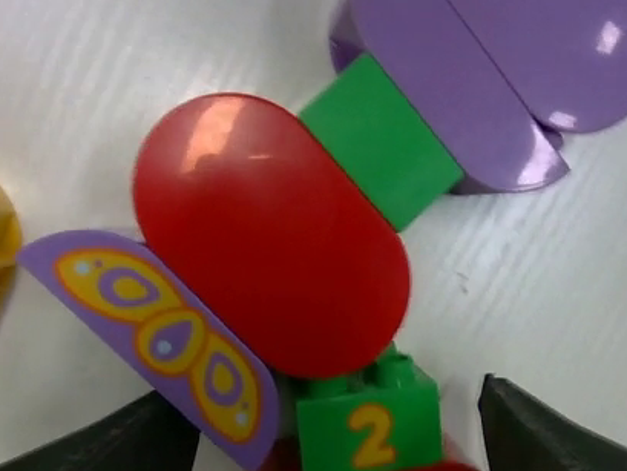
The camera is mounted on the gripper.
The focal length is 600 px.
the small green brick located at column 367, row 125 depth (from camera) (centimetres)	12
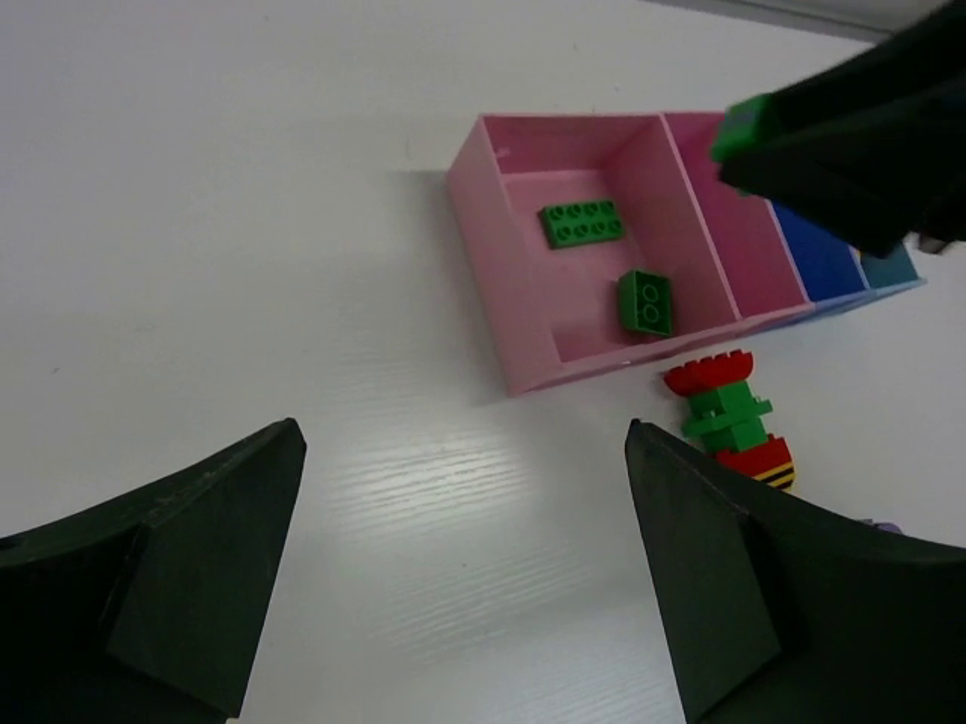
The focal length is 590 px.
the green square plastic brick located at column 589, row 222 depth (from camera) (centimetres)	45
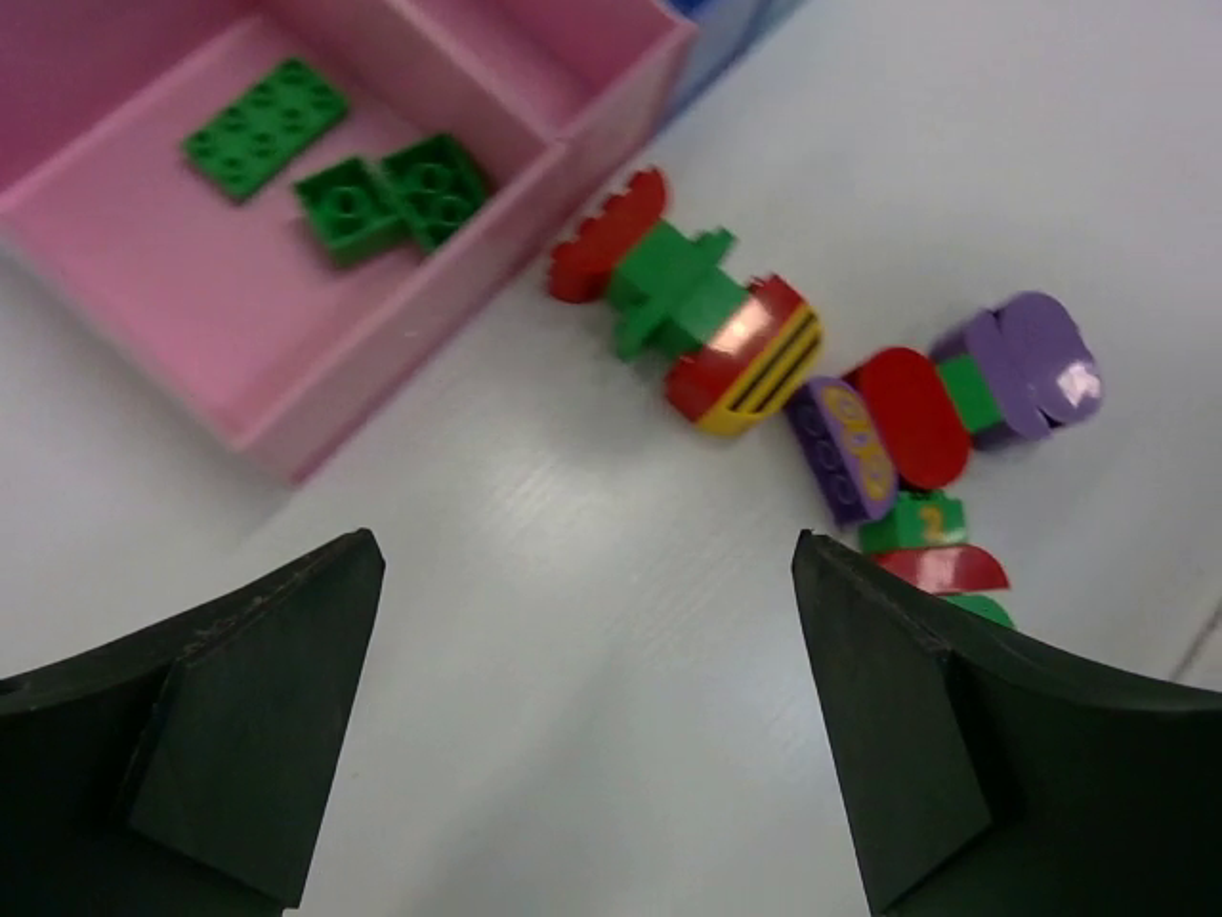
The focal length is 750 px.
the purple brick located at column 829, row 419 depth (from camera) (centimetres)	30
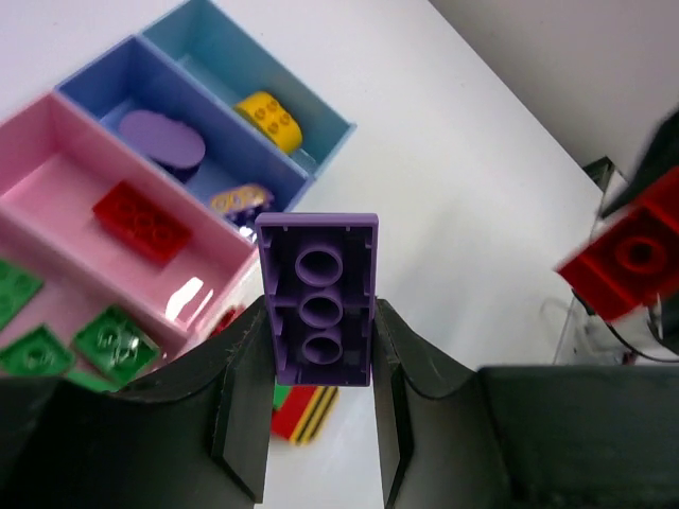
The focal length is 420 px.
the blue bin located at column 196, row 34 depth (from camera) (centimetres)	36
